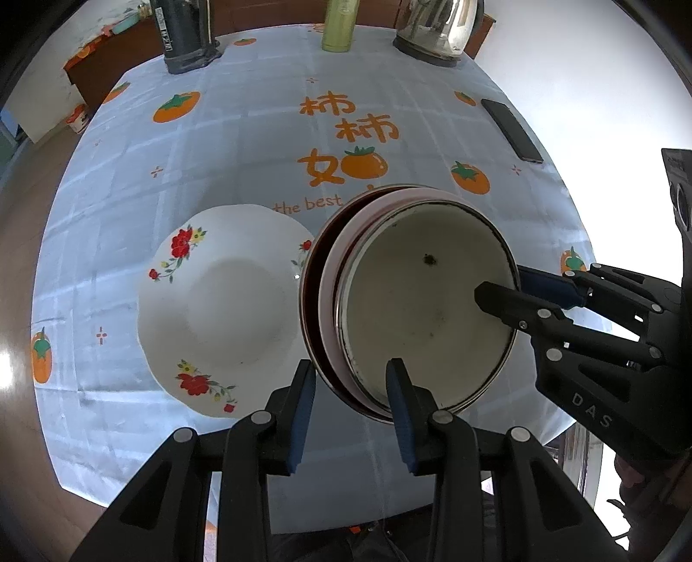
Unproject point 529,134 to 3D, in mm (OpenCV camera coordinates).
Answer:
(373, -339, 377)

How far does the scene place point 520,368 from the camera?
25.7 centimetres

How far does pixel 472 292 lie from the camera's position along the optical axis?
15.1 centimetres

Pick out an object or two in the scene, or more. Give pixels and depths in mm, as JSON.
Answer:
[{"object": "white plate", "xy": [225, 311], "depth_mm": 218}]

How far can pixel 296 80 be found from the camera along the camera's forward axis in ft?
1.050

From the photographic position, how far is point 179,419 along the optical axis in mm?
201

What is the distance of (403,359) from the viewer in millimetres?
152

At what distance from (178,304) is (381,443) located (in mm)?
227

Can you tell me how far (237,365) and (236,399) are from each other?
0.107 ft

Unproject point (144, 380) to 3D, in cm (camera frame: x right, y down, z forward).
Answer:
(-21.0, 8.5, 20.4)

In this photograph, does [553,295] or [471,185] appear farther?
[471,185]

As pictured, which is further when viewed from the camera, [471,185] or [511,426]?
[471,185]

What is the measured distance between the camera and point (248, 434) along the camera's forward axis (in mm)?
67

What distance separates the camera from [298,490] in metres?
0.202

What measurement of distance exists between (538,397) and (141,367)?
0.455 m

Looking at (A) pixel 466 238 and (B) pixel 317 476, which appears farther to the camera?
(B) pixel 317 476

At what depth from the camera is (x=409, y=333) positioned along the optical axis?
6.19 inches
